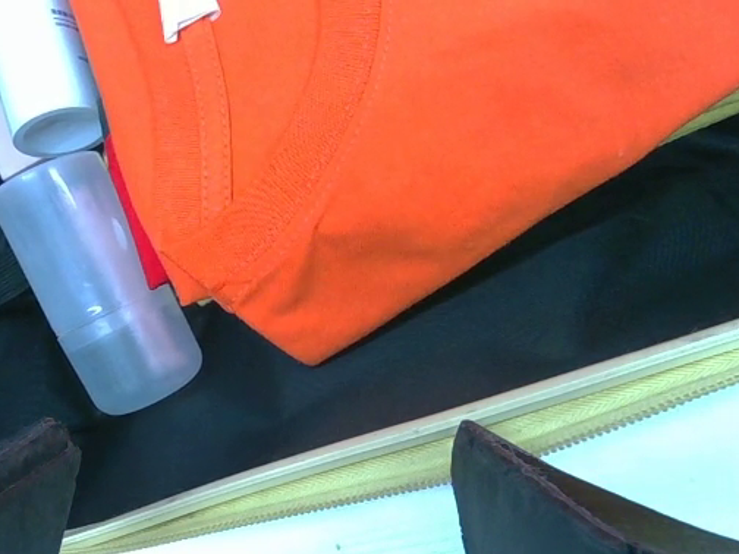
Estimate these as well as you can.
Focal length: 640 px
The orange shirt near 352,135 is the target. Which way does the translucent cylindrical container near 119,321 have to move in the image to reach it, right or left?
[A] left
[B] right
B

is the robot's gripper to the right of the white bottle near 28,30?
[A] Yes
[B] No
A

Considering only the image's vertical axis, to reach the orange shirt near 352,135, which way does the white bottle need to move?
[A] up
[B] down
B

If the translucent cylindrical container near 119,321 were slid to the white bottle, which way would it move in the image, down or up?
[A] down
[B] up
B

